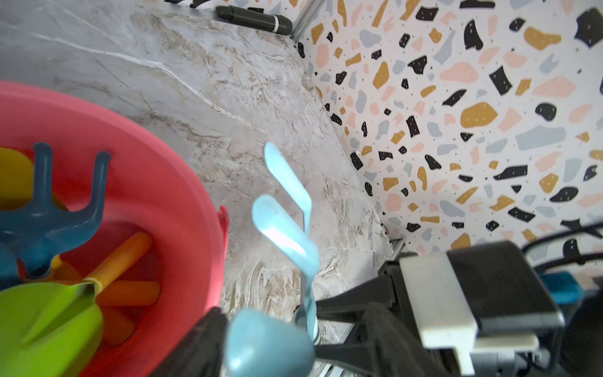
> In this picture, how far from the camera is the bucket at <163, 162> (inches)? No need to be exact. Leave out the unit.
7
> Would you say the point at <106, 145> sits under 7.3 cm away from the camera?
no
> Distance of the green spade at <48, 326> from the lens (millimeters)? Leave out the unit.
144
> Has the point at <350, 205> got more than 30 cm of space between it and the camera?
yes
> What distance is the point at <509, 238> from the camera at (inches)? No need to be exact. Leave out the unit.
21
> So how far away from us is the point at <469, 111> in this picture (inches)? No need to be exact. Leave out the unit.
20
